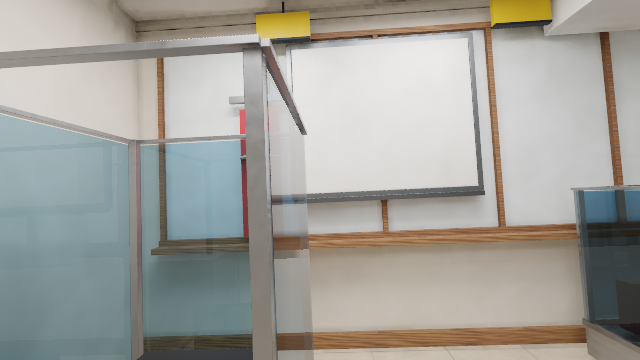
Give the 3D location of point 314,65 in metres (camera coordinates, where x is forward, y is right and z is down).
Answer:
(2.517, -0.047, -0.986)

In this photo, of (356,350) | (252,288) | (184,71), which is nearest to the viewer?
(252,288)

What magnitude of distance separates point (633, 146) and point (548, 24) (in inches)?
49.01

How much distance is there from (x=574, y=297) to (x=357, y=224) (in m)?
1.876

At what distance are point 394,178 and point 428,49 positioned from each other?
1136mm

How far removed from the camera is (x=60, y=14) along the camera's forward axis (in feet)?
6.298

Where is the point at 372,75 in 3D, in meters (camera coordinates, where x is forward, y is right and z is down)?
(2.492, 0.448, -0.891)

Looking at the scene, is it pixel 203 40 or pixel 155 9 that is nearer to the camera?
pixel 203 40

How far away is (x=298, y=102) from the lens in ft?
8.228

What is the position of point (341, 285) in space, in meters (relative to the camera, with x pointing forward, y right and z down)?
(2.498, 0.184, 0.902)

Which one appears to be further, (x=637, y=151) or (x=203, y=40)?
(x=637, y=151)

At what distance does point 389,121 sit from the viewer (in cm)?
246.7

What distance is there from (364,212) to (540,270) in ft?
5.026

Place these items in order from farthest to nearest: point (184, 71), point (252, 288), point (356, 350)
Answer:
point (184, 71) → point (356, 350) → point (252, 288)

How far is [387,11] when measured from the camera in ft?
8.443

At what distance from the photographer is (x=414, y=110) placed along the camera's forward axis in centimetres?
246.2

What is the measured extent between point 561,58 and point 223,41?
3027 millimetres

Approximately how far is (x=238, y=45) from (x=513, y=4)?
8.841 feet

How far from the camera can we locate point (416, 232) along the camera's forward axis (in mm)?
2444

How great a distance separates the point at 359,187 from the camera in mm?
2452

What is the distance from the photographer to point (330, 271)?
250.8 cm

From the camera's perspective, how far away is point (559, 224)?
7.900 feet
